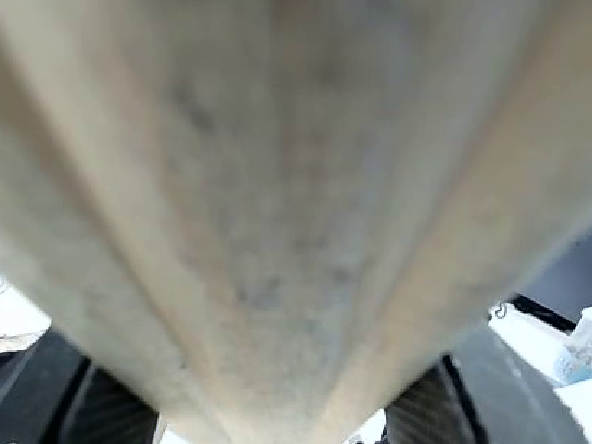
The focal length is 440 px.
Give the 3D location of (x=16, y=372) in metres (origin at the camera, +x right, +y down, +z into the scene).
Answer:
(-0.038, 0.021, 0.058)

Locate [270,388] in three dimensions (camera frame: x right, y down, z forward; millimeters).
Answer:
(-4, 25, 64)

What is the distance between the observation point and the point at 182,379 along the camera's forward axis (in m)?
0.062

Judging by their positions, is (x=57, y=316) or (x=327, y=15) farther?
(x=57, y=316)

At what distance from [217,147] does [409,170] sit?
0.055 feet

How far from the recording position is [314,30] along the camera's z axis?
0.032m

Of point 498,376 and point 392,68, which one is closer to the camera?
point 392,68

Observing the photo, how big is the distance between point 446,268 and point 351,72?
0.082 ft

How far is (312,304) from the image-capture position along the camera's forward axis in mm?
50

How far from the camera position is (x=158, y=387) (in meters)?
0.064

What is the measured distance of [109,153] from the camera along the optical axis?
0.120 feet

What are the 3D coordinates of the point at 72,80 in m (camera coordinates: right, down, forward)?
(-0.017, -0.011, 0.033)

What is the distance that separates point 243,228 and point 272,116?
0.039ft

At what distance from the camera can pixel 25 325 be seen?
380 mm

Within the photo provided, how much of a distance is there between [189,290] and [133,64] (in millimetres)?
25

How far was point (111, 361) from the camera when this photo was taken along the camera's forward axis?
0.194ft

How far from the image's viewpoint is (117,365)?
6.0cm

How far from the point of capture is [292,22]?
1.23 inches

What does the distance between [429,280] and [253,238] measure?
0.069 ft
